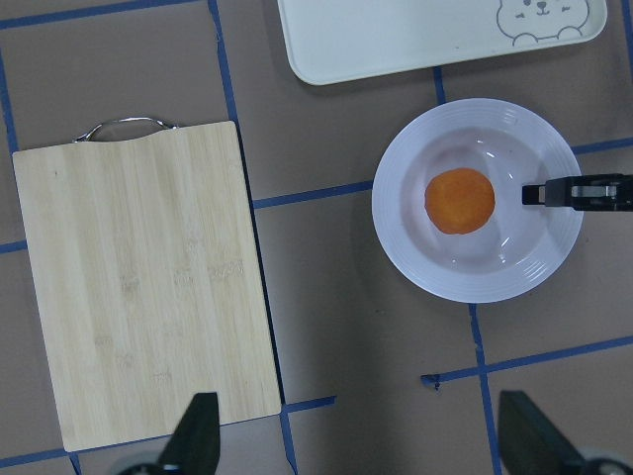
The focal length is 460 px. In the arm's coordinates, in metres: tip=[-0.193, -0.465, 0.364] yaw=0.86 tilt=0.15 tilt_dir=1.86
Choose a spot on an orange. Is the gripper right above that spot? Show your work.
Orange: at (460, 195)
Going straight down, the gripper lands at: (307, 294)
Gap right in the picture ~ 0.164 m
Gap up in the picture ~ 0.105 m
Picture right, in the arm's axes = (cos(yaw), sin(yaw)) = (cos(0.86), sin(0.86)) = (0.652, 0.758)
Picture up, in the arm's axes = (-sin(yaw), cos(yaw)) = (-0.758, 0.652)
Move = gap right * picture right + gap up * picture up = 0.164 * (0.652, 0.758) + 0.105 * (-0.758, 0.652) = (0.027, 0.193) m
Goal = tip + move = (-0.193, -0.465) + (0.027, 0.193) = (-0.166, -0.272) m
Length of the move = sqrt(0.027**2 + 0.193**2) = 0.195 m
Lined up (within 0.02 m)? 0.195 >= 0.02, so no
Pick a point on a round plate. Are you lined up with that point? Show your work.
Round plate: at (489, 136)
Going straight down, the gripper lands at: (307, 294)
Gap right in the picture ~ 0.206 m
Gap up in the picture ~ 0.173 m
Picture right, in the arm's axes = (cos(yaw), sin(yaw)) = (cos(0.86), sin(0.86)) = (0.652, 0.758)
Picture up, in the arm's axes = (-sin(yaw), cos(yaw)) = (-0.758, 0.652)
Move = gap right * picture right + gap up * picture up = 0.206 * (0.652, 0.758) + 0.173 * (-0.758, 0.652) = (0.003, 0.269) m
Goal = tip + move = (-0.193, -0.465) + (0.003, 0.269) = (-0.190, -0.196) m
Length of the move = sqrt(0.003**2 + 0.269**2) = 0.269 m
Lined up (within 0.02 m)? 0.269 >= 0.02, so no
